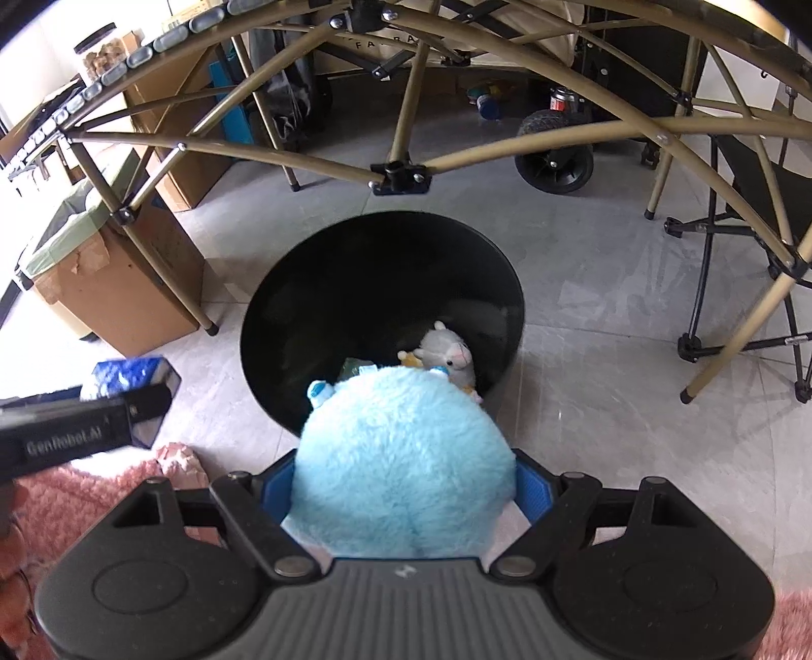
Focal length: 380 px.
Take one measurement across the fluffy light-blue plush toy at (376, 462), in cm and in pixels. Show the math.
True size: about 7.1 cm
Edge pixels: (299, 449), (514, 486)
Size in the image = sqrt((514 - 299)^2 + (486 - 449)^2) = 218 px
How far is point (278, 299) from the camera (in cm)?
32.0
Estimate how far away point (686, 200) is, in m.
0.674
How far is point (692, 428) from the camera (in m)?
0.447
